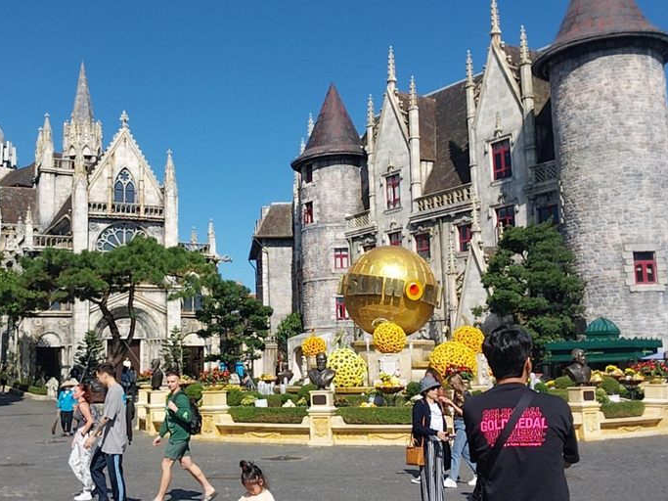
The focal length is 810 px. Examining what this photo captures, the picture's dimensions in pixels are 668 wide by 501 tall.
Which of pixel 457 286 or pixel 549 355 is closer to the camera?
pixel 549 355

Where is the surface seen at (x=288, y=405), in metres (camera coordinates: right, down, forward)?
(-1.21, 4.07, 21.20)

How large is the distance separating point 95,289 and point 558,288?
20075 millimetres

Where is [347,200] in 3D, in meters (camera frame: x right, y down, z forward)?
(0.81, -2.99, 47.96)

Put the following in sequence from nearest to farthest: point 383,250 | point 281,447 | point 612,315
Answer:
point 281,447 < point 383,250 < point 612,315

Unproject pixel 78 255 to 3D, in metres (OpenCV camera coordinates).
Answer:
(-11.60, 0.24, 36.78)

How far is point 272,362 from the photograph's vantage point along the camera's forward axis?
42.2m

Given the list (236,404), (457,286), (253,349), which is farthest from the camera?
(253,349)

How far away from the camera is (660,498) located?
10950mm

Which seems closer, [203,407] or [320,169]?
[203,407]

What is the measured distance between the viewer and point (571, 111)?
33236 millimetres

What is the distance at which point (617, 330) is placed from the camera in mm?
30401

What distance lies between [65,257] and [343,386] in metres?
19.1

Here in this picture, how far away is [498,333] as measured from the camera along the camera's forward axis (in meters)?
4.85

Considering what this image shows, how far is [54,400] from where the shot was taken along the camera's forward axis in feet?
129

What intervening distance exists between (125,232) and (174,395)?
47771 millimetres

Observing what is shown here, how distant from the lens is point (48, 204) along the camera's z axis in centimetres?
6221

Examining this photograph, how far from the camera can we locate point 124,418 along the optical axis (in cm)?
1036

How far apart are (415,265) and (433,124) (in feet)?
72.8

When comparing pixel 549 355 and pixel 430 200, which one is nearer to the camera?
pixel 549 355

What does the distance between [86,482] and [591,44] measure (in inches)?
1103

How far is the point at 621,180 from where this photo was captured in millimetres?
31973

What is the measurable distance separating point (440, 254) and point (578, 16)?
13.6 meters
